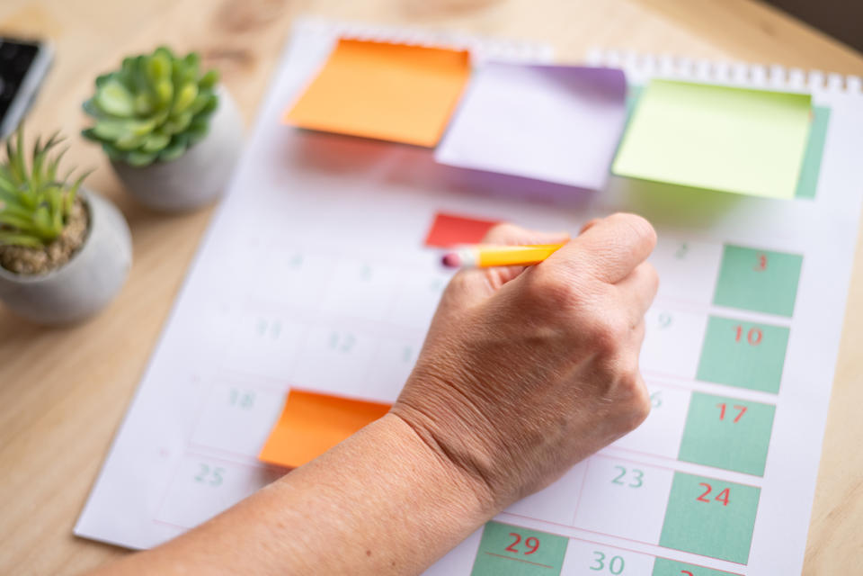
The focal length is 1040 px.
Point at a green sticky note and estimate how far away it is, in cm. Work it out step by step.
Pixel: (716, 138)
Endpoints: (625, 134), (805, 141)
Size in the image = √((805 − 625)² + (141 − 134)²) = 180 px
Physical size ≈ 7.2 cm
Distance from the camera = focal length × physical size ÷ size in the image = 1040 × 7.2 ÷ 180 = 41.6 cm
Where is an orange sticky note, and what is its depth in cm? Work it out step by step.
Pixel: (384, 92)
Endpoints: (285, 115), (467, 81)
Size in the image = √((467 − 285)² + (115 − 81)²) = 185 px
Physical size ≈ 8.3 cm
Distance from the camera = focal length × physical size ÷ size in the image = 1040 × 8.3 ÷ 185 = 46.7 cm
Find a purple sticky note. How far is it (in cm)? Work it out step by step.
Pixel: (539, 123)
Endpoints: (448, 130), (626, 116)
Size in the image = √((626 − 448)² + (130 − 116)²) = 179 px
Physical size ≈ 7.6 cm
Distance from the camera = focal length × physical size ÷ size in the image = 1040 × 7.6 ÷ 179 = 44.2 cm
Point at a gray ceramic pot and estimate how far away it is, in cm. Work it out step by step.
Pixel: (191, 166)
Endpoints: (141, 202), (242, 128)
Size in the image = √((242 − 141)² + (202 − 128)²) = 125 px
Physical size ≈ 5.3 cm
Distance from the camera = focal length × physical size ÷ size in the image = 1040 × 5.3 ÷ 125 = 44.1 cm
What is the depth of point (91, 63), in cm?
51.9
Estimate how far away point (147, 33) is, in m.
0.521
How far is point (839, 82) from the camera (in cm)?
44.0
